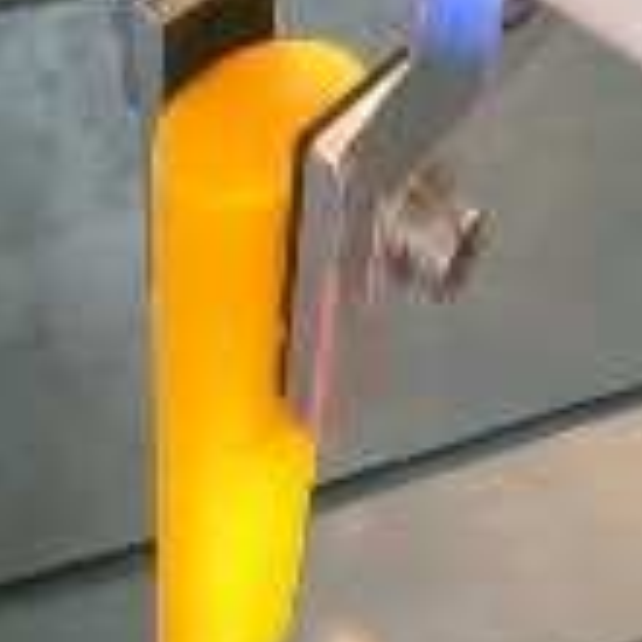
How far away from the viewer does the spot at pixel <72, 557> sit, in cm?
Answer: 43.5 centimeters
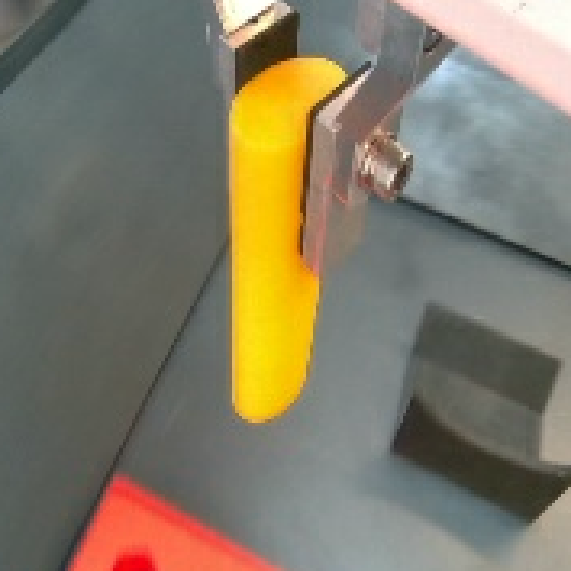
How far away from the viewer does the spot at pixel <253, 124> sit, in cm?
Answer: 12.7 centimeters
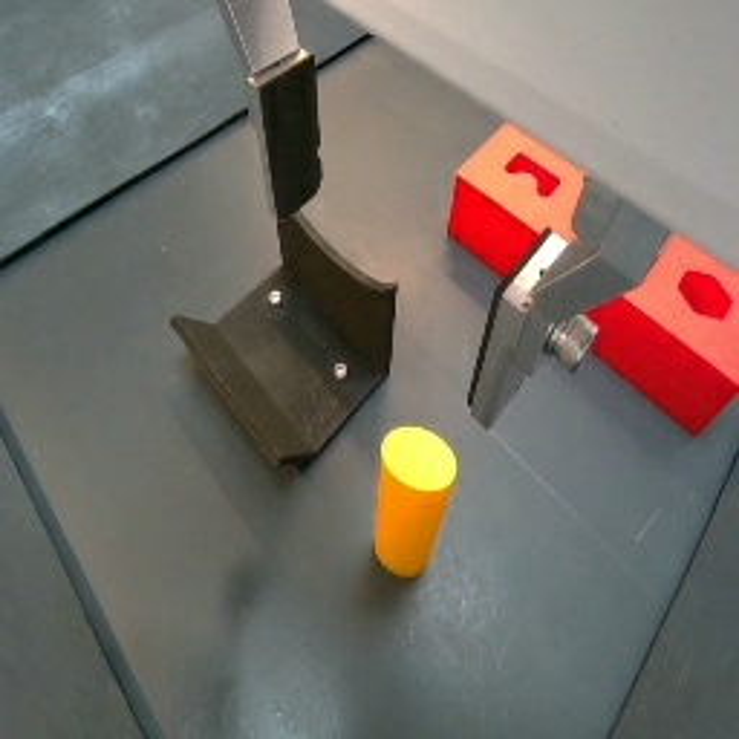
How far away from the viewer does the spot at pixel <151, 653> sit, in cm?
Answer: 25.9 centimeters
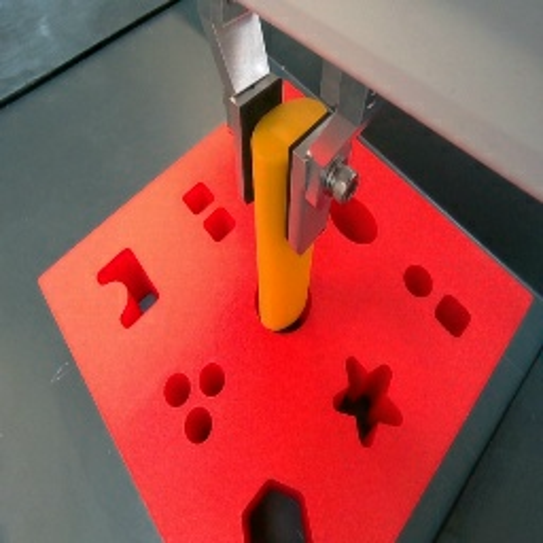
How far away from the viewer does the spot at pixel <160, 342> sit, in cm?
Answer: 20.1 centimeters
